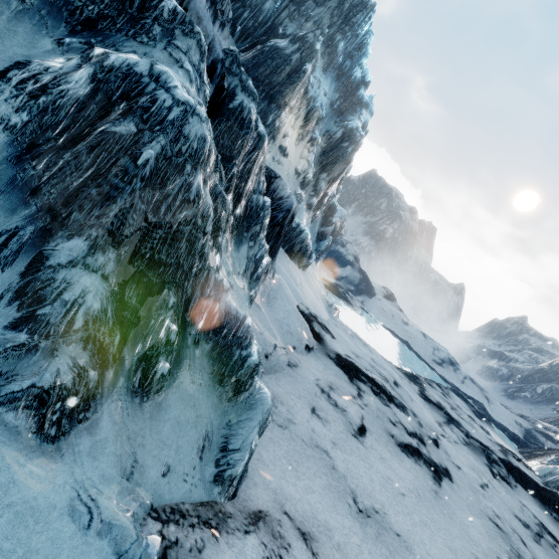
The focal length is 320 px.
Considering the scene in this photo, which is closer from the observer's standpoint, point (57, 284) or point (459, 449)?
point (57, 284)

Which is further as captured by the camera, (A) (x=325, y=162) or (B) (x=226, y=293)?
(A) (x=325, y=162)

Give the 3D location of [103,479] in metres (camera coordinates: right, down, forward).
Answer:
(-1.39, 1.57, 2.46)

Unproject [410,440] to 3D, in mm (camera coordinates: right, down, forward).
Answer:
(3709, 4588, 9032)

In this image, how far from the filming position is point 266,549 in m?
3.32

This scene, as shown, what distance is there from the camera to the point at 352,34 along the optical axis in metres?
18.0

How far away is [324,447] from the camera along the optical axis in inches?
235

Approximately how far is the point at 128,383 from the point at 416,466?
8273mm

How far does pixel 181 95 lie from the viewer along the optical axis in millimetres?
2811

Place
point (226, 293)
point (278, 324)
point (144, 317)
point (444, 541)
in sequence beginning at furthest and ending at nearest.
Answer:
point (278, 324) → point (444, 541) → point (226, 293) → point (144, 317)

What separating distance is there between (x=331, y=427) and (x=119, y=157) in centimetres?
631

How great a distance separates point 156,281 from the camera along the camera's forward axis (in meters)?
3.02

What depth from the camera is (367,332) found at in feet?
92.4

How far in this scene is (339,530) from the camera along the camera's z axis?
14.8 ft

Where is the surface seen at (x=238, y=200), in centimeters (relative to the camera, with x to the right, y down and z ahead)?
(-79, -150, 619)

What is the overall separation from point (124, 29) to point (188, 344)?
325 cm

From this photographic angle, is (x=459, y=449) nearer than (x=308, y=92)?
Yes

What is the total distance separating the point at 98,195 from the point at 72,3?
6.66ft

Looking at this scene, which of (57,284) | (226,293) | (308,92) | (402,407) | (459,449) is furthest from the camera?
(308,92)

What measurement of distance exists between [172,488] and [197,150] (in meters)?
3.18

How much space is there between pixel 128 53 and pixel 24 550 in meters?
3.76

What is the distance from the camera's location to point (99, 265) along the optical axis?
8.22ft

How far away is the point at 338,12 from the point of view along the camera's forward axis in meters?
17.6
